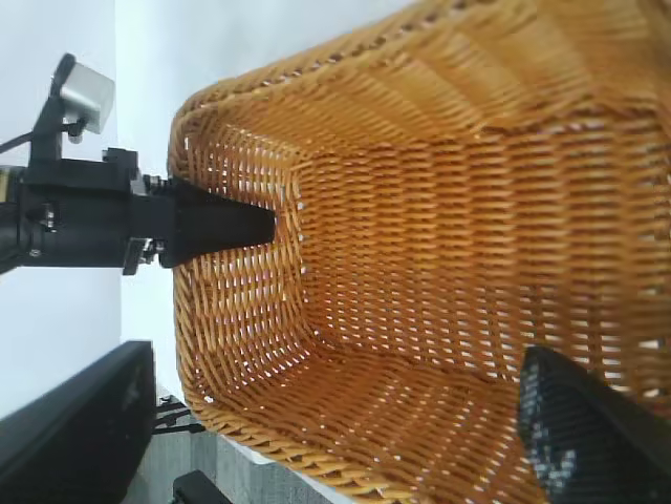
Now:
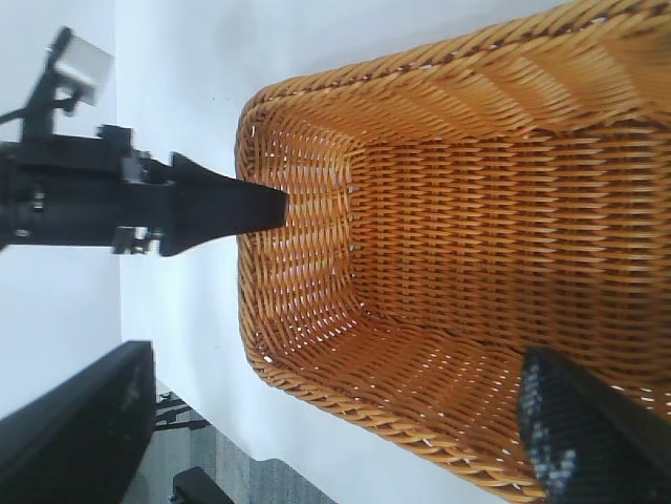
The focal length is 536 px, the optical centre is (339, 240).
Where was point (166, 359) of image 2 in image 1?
hidden
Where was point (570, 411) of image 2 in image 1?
on the gripper
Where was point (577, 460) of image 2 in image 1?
on the gripper
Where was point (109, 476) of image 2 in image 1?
on the gripper
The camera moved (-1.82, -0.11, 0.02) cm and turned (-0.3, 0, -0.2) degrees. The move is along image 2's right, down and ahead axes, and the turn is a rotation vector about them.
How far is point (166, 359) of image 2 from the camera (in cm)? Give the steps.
In image 1: hidden, so can't triangulate
Depth by eye ≈ 61.2 cm
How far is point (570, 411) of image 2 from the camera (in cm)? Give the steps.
In image 1: it moves with the camera, so can't triangulate
Depth by eye ≈ 9.9 cm
